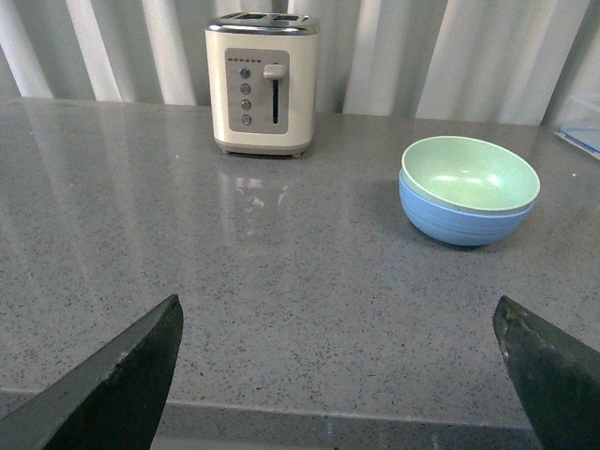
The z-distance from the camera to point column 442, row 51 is 71.6 centimetres.
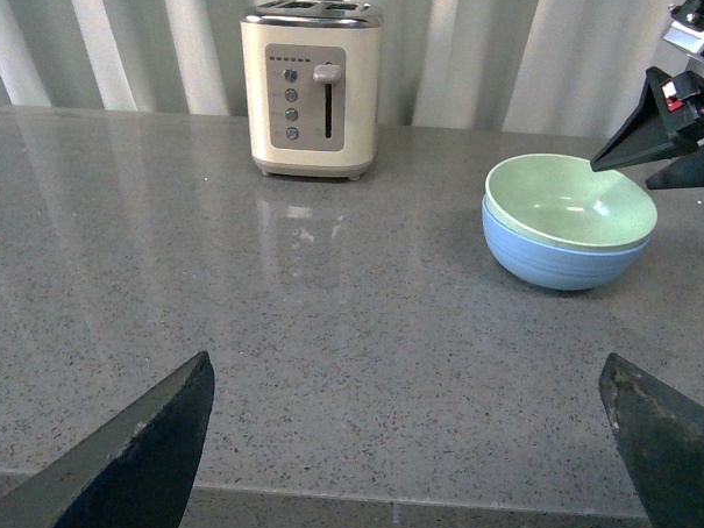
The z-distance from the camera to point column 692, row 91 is 31.2 centimetres.
